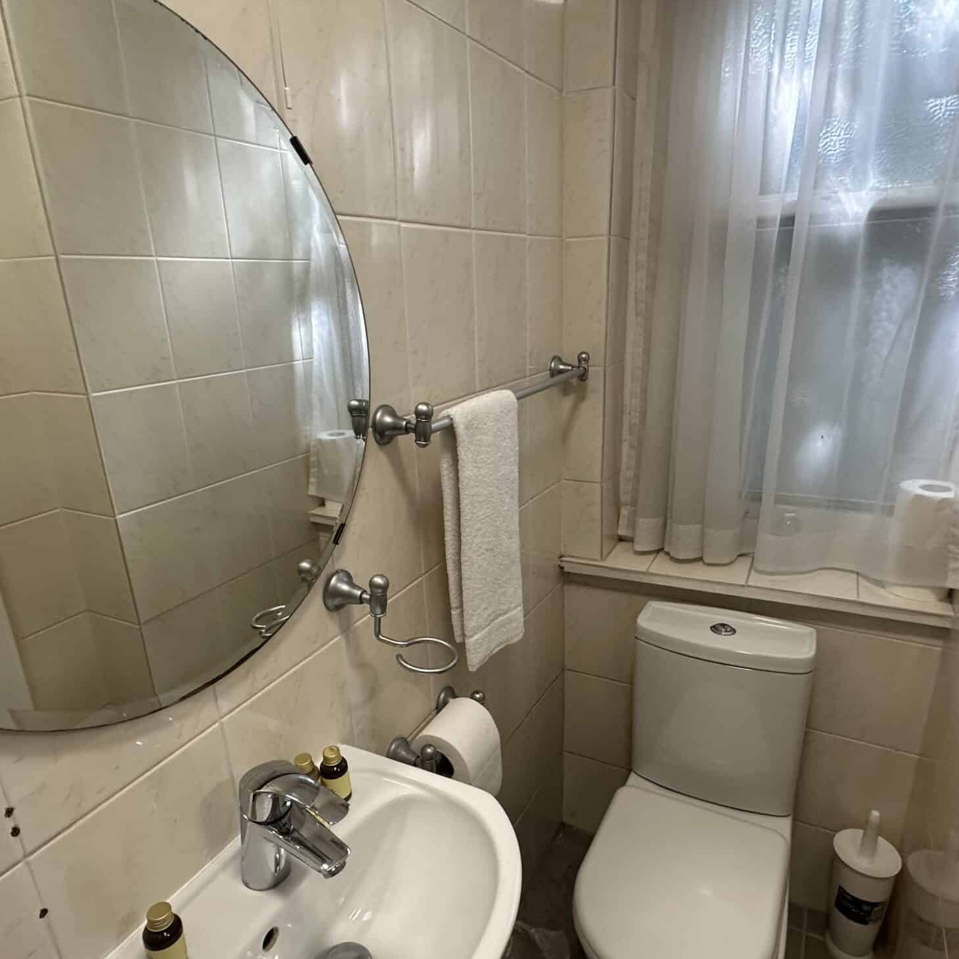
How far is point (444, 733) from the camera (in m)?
1.109
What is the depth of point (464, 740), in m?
1.146
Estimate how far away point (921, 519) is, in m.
1.369
